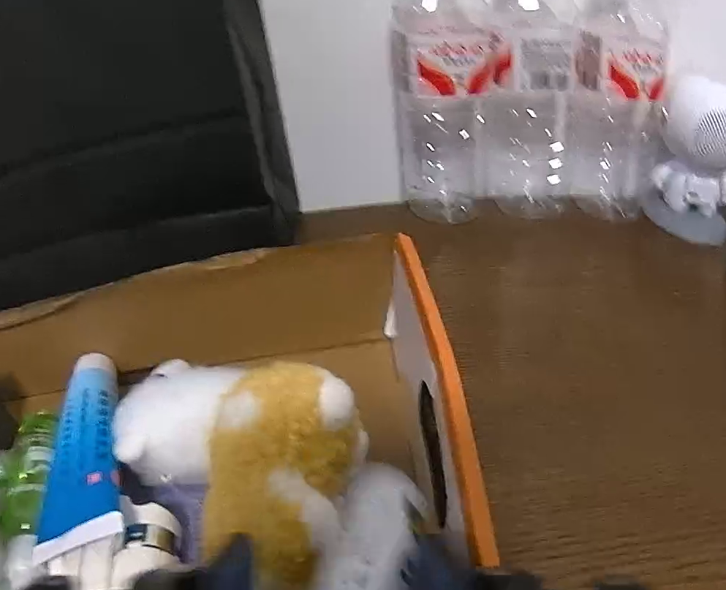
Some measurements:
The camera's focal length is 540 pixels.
Question: Based on this photo, what's the distance between the wooden desk at (665, 439) and the plush toy at (278, 469)? Measure in millimeters. Number only.
Answer: 197

Question: What is the depth value of the white figurine at (698, 147)? Measure in millimeters. Number only.
Answer: 354

Question: depth of the wooden desk at (665, 439)
Measure in millimeters. Number only.
Answer: 243

Question: I want to know how far the box at (446, 366) is from the camera. Measure in millimeters. Number only.
Answer: 197

Question: If I drew a straight line from the box at (446, 366) to the white figurine at (698, 147), how long would it be? Measure in millimeters. Number only.
Answer: 315

Question: Need depth of the plush toy at (278, 469) from the camera. Measure in millimeters. Number only.
Answer: 185

Question: How far does the camera sit from pixel (105, 199)? Measure in millimeters. Number only.
Answer: 328

